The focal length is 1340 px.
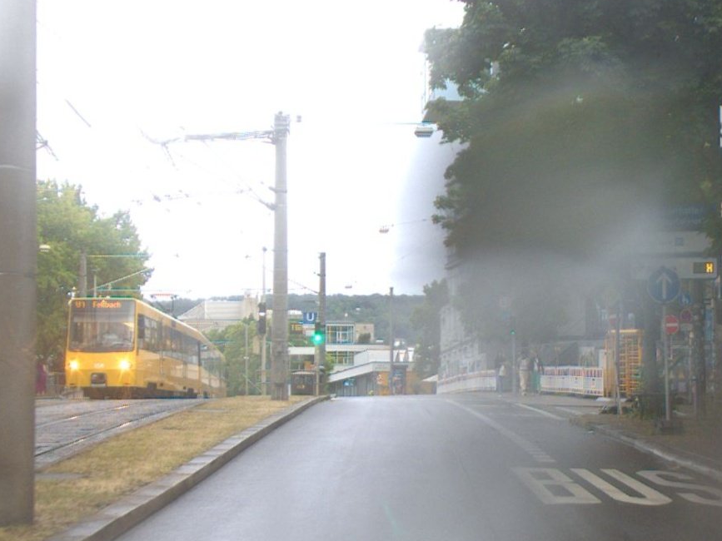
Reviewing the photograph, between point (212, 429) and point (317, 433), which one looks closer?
point (212, 429)

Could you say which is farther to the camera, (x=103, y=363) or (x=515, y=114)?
(x=103, y=363)

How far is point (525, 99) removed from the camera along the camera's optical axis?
19747 millimetres

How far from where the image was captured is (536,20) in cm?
1930

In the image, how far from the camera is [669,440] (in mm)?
18916

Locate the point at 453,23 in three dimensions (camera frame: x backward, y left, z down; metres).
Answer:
(-20.80, -1.42, -3.62)

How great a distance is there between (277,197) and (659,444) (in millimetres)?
19992

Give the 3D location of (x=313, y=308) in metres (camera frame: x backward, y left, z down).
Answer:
(-65.37, 2.30, 1.77)

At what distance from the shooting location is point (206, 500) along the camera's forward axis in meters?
12.5

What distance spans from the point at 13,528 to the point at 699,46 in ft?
43.4

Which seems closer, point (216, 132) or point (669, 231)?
point (669, 231)

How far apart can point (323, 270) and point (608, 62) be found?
48.0 meters

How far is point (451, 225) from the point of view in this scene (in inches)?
2769

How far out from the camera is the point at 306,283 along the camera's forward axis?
65.5m

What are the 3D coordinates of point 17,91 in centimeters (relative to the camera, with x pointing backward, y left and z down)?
(-1036, 259, -129)

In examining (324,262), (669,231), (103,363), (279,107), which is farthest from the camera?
(324,262)

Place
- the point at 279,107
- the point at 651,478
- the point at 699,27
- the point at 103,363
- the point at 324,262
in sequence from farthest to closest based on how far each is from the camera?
the point at 324,262 → the point at 103,363 → the point at 279,107 → the point at 699,27 → the point at 651,478

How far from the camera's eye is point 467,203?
7116 centimetres

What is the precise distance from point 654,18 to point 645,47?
3.32 m

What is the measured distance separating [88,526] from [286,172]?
2871cm

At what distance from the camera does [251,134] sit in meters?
38.0

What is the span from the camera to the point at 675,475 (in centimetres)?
1524

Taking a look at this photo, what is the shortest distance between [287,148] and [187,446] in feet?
72.3
